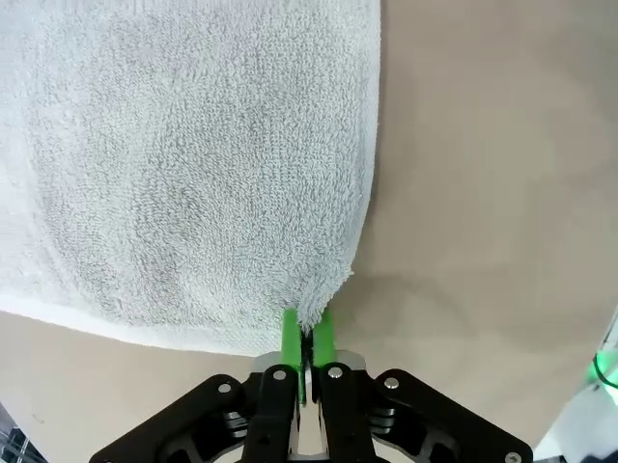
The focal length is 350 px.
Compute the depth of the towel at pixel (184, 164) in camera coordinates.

roughly 5.4 inches

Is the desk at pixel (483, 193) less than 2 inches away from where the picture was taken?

no

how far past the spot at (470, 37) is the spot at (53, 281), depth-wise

roughly 2.9 inches

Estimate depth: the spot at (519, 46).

roughly 3.9 inches

